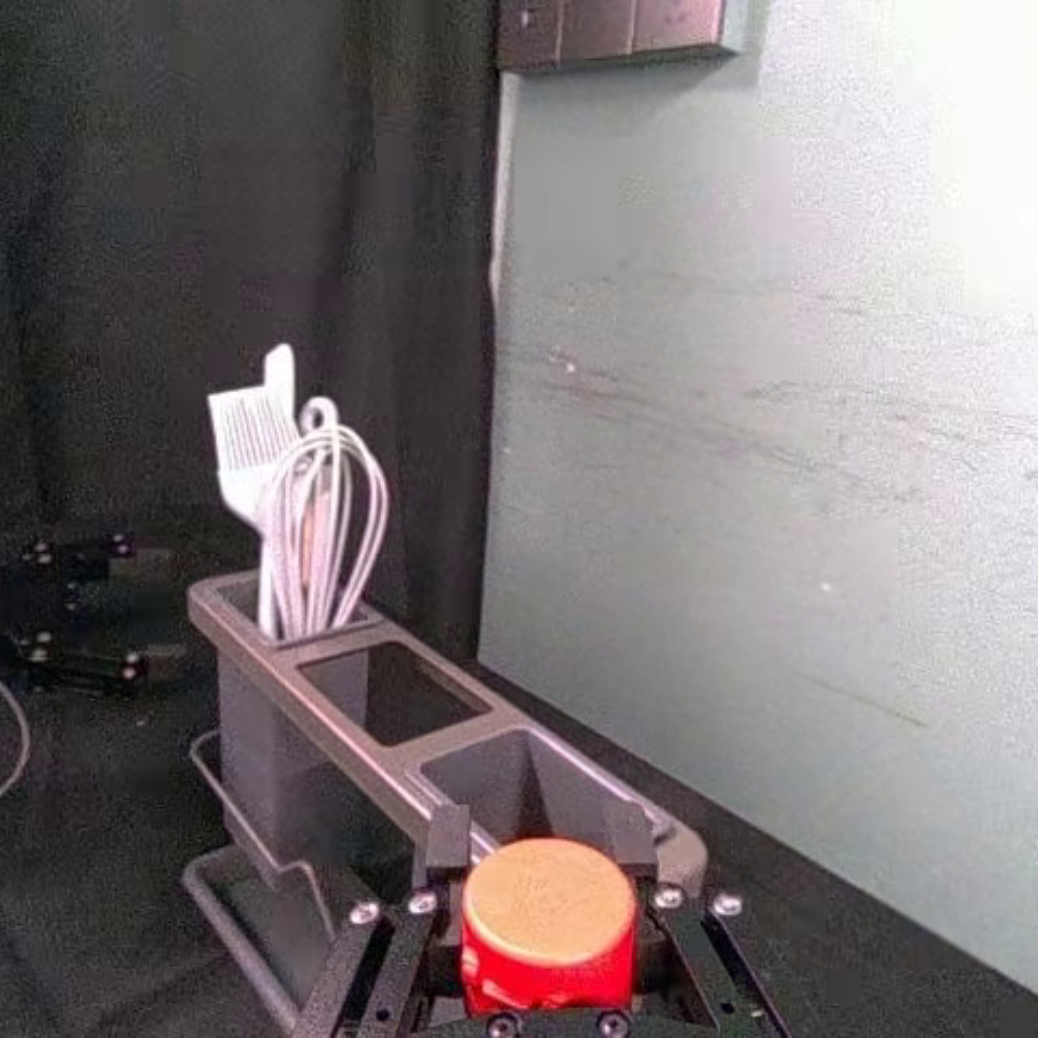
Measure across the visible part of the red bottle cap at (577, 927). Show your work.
Real span ~ 2.5 cm
Opposite edges: (463, 927), (639, 927)
Span in pixels = 639 - 463 = 176 px
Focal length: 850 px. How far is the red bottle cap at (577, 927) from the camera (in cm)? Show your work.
Distance from the camera = focal length * real span / span in pixels = 850 * 2.5 / 176 = 12.1 cm
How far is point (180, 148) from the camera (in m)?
0.812
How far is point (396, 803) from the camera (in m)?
0.247
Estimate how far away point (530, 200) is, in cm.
92.5
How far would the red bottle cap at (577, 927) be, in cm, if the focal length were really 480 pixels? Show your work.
Distance from the camera = focal length * real span / span in pixels = 480 * 2.5 / 176 = 6.8 cm
